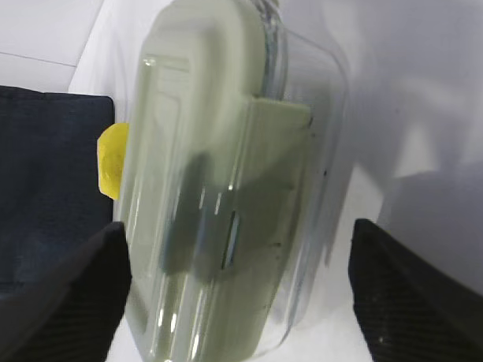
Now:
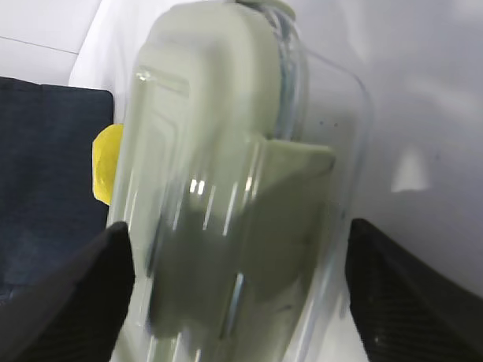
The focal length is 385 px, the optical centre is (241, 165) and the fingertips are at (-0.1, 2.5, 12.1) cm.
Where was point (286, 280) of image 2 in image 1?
[275, 220]
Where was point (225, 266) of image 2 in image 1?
[223, 208]
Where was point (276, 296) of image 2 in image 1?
[268, 238]
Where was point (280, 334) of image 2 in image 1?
[272, 269]
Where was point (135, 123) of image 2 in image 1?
[141, 107]
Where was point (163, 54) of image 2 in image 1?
[166, 41]
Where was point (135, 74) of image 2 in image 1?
[141, 62]
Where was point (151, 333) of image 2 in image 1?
[163, 270]
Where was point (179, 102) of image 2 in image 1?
[181, 78]
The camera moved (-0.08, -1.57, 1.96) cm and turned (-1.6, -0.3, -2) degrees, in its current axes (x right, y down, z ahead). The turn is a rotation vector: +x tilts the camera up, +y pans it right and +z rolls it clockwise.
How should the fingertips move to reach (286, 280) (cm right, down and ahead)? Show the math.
In image 1: (275, 220)
Lens distortion: small
Without the rotation = (275, 220) rotated by (1.6, 0.3, 2) degrees = (275, 210)
Disparity in y = 210 - 280 = -70 px
Pixels from centre = 210 - 165 = 45 px
Depth = (focal length * move down - pixels from centre * move ahead) / disparity = (385 * (-1.57) - 45 * 1.96) / (-70) = (-604.45 - 88.2) / (-70) = -692.65 / (-70) = 9.9 cm
Right of the camera = (x - centre x) * depth / focal length = (286 - 241) * 9.9 / 385 = 1.2 cm
Down from the camera = (y - centre y) * depth / focal length = (280 - 165) * 9.9 / 385 = 3.0 cm
From the fingertips = (right, down, depth) - fingertips = (1.2, 3.0, 9.9) - (-0.1, 2.5, 12.1) = (1.3, 0.5, -2.2) cm
Would the fingertips close on that exact spot? yes
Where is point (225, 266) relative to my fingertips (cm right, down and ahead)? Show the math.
In image 1: (223, 208)
Lens distortion: small
Without the rotation = (223, 208) rotated by (1.6, 0.3, 2) degrees = (224, 197)
Disparity in y = 197 - 266 = -69 px
Pixels from centre = 197 - 165 = 32 px
Depth = (focal length * move down - pixels from centre * move ahead) / disparity = (385 * (-1.57) - 32 * 1.96) / (-69) = (-604.45 - 62.72) / (-69) = -667.17 / (-69) = 9.7 cm
Right of the camera = (x - centre x) * depth / focal length = (225 - 241) * 9.7 / 385 = -0.4 cm
Down from the camera = (y - centre y) * depth / focal length = (266 - 165) * 9.7 / 385 = 2.5 cm
From the fingertips = (right, down, depth) - fingertips = (-0.4, 2.5, 9.7) - (-0.1, 2.5, 12.1) = (-0.3, 0.0, -2.4) cm
Would the fingertips close on that exact spot? maybe
